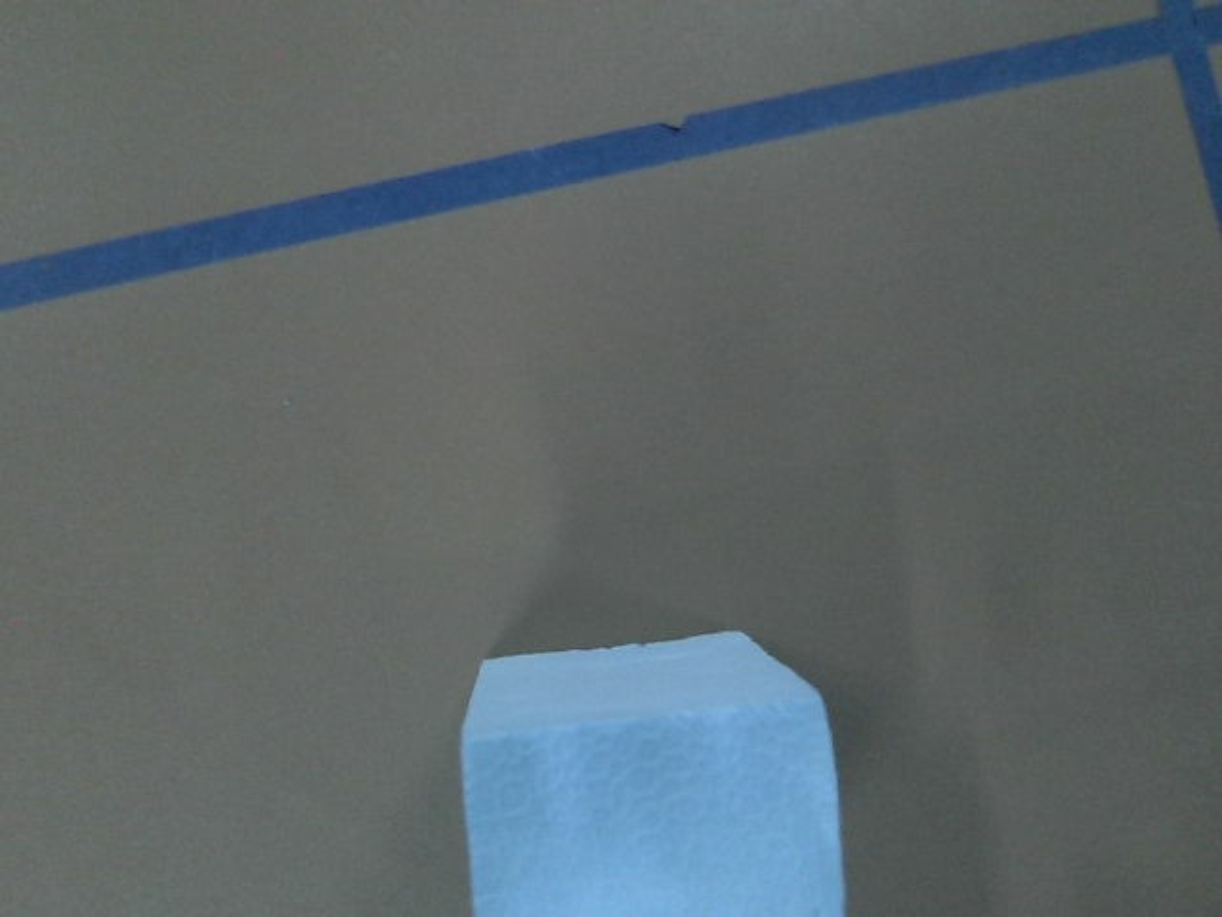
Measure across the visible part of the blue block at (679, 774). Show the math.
Physical span: about 6.0 cm
Edges: (463, 774), (837, 774)
Span in the image = 837 - 463 = 374 px
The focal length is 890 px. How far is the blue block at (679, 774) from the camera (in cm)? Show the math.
Depth = focal length * physical span / span in the image = 890 * 6.0 / 374 = 14.3 cm
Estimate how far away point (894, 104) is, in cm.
21.5
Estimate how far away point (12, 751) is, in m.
0.190
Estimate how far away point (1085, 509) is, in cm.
21.7
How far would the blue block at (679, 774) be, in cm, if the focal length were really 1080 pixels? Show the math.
Depth = focal length * physical span / span in the image = 1080 * 6.0 / 374 = 17.3 cm
